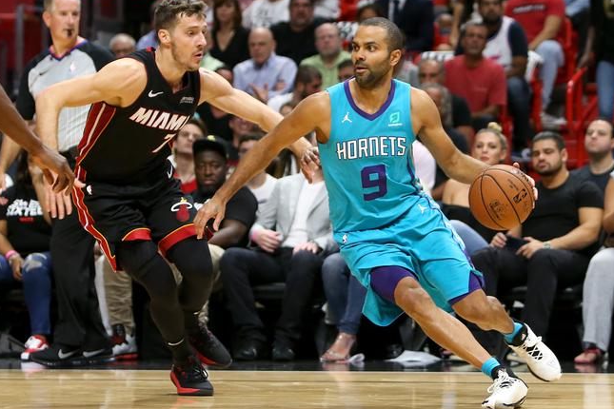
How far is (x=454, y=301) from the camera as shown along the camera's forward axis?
8007mm

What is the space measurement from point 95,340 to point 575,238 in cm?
333

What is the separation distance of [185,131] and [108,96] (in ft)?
17.7

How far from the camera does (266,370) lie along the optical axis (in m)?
10.9

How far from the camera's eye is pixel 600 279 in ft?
37.3

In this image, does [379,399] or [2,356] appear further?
[2,356]

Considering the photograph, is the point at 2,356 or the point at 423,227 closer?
the point at 423,227

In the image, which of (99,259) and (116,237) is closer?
(116,237)

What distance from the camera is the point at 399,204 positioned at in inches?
325

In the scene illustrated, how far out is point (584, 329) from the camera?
1168 centimetres

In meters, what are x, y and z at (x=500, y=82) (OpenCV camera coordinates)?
(1.71, -1.09, 15.77)

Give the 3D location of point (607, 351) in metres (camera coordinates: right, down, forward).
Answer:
(2.01, 0.98, 11.88)

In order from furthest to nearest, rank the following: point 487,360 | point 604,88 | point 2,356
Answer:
point 604,88 > point 2,356 > point 487,360

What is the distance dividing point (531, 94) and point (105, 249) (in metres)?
8.69

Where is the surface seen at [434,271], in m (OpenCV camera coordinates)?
(0.58, 0.30, 8.06)

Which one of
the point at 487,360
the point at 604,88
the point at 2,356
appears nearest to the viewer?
the point at 487,360

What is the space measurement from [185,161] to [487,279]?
318 centimetres

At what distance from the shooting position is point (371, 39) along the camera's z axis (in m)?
8.18

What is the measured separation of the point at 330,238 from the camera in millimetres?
12546

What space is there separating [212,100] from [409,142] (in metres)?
1.29

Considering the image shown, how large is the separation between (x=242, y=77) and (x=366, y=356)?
5277 millimetres

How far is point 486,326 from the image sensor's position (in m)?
8.11

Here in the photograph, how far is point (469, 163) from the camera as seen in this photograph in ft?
28.0
